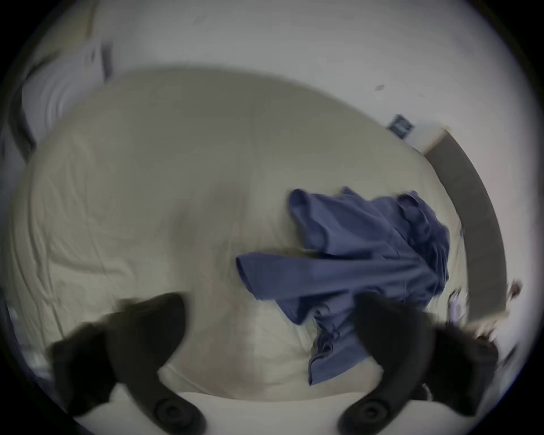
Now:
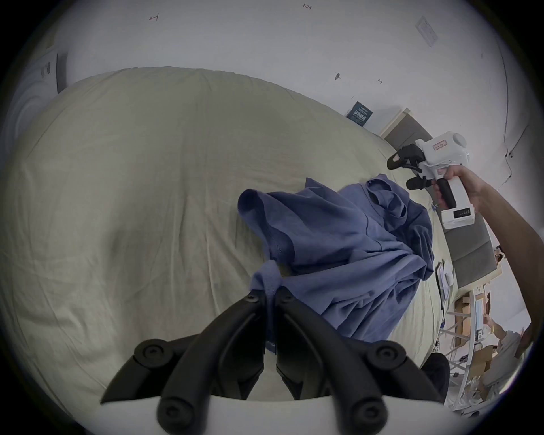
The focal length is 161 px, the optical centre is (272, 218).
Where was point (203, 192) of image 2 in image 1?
[257, 186]
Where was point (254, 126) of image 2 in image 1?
[304, 129]
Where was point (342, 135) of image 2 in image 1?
[383, 147]
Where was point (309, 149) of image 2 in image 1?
[350, 159]
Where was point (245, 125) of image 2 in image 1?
[296, 126]
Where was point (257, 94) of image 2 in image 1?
[307, 94]
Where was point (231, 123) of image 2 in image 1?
[283, 123]
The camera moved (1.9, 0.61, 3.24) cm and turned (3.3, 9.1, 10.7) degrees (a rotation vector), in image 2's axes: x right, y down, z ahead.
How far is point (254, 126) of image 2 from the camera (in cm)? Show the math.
Match in image 1: (304, 129)
Lens distortion: too large to triangulate
Depth ≈ 27.2 cm
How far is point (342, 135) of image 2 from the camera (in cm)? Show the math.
Match in image 1: (383, 147)
Lens distortion: too large to triangulate
Depth ≈ 46.7 cm
